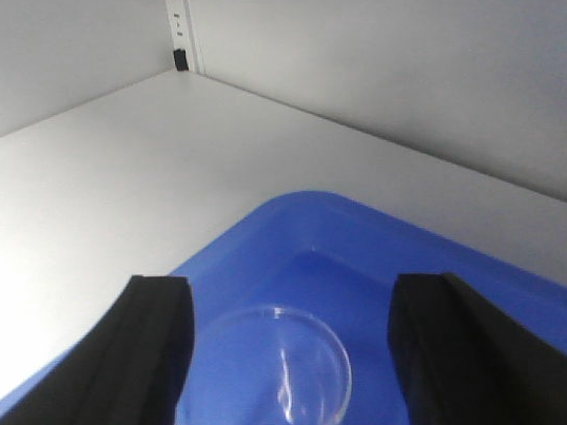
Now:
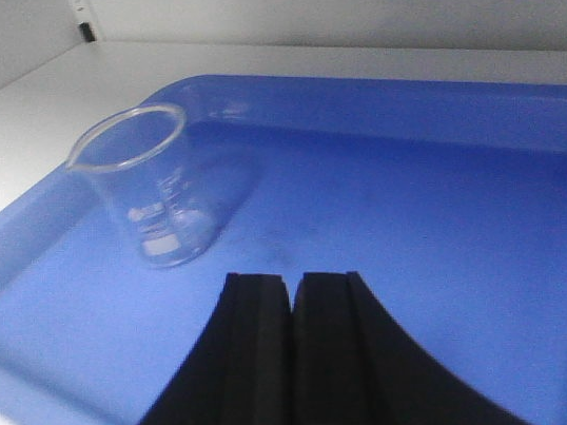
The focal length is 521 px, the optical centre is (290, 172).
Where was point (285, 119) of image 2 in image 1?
hidden
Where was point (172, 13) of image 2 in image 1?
[283, 69]
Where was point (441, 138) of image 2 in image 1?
out of view
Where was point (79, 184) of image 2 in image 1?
hidden
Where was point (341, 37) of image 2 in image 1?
[488, 160]
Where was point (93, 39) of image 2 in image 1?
[186, 68]
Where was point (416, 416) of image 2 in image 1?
on the gripper
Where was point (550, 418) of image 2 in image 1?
out of view
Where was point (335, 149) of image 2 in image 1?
hidden
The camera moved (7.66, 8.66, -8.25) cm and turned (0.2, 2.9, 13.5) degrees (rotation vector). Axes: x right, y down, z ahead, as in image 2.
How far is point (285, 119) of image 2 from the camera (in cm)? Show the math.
In image 1: hidden, so can't triangulate
Estimated depth: about 38.1 cm
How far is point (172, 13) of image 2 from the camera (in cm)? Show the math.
In image 1: (283, 69)
Lens distortion: small
With the camera's turn undone = (283, 69) rotated by (-0.2, -2.9, -13.5) degrees = (233, 78)
Disparity in y = 78 - 13 = 65 px
Pixels from centre = 78 - 172 = -94 px
Depth = (focal length * move down - pixels from centre * move ahead) / disparity = (521 * 8.66 - (-94) * (-8.25)) / 65 = (4511.86 - 775.5) / 65 = 3736.36 / 65 = 57.5 cm
